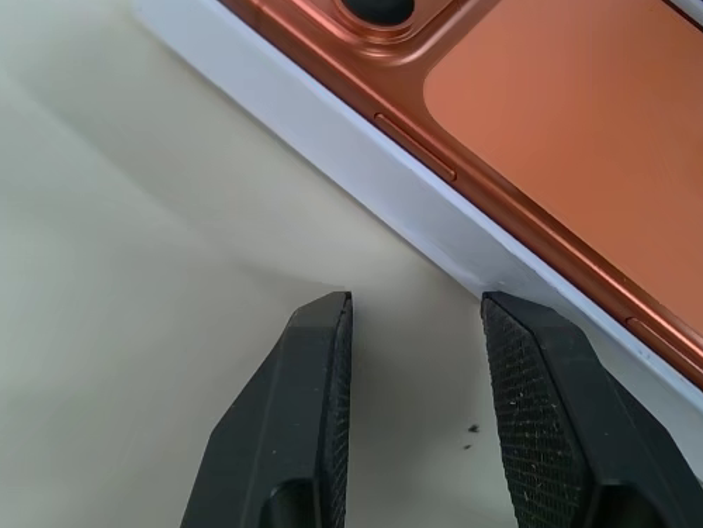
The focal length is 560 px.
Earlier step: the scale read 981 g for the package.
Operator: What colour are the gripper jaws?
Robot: Black
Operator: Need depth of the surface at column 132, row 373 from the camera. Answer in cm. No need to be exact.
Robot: 9
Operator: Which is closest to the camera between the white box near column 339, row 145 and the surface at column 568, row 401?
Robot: surface at column 568, row 401
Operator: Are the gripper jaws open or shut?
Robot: Open
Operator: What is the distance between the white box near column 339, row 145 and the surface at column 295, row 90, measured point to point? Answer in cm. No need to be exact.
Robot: 1
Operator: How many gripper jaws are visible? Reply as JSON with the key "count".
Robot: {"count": 2}
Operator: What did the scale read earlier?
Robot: The scale read 981 g.
